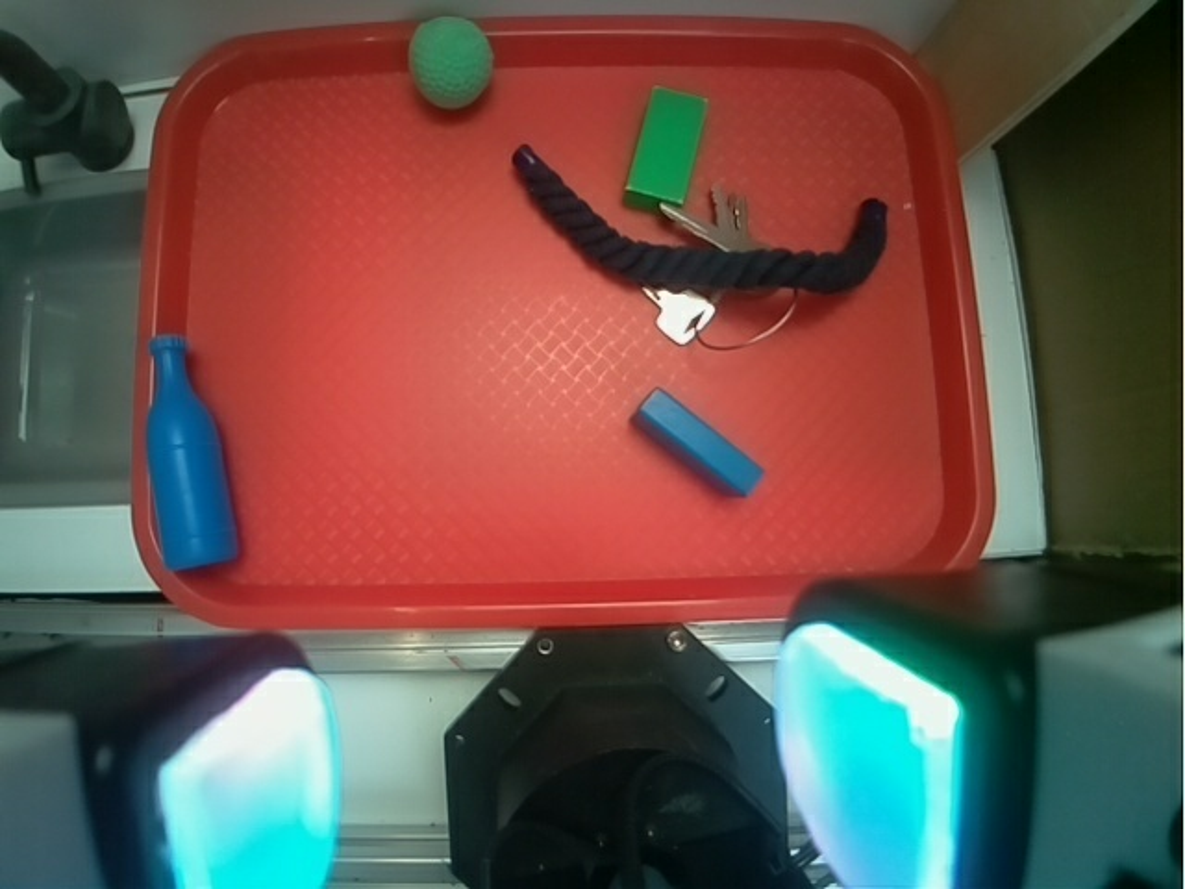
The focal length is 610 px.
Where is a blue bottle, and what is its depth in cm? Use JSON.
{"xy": [191, 478], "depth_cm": 27.3}
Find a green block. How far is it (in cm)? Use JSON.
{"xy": [667, 147], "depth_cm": 30.6}
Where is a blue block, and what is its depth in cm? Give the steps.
Pixel: (698, 443)
Opposite edges: (643, 402), (752, 488)
Apparent size = sqrt((752 - 643)^2 + (488 - 402)^2) = 139 px
True size ≈ 6.5 cm
Depth = focal length * true size / apparent size = 610 * 6.5 / 139 = 28.5 cm
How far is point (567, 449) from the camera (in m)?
0.303
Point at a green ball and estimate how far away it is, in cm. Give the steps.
Pixel: (449, 62)
Opposite edges: (410, 63), (493, 63)
Apparent size = 493 - 410 = 83 px
True size ≈ 4.2 cm
Depth = focal length * true size / apparent size = 610 * 4.2 / 83 = 30.9 cm
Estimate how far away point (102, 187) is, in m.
0.316
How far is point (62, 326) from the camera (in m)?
0.309
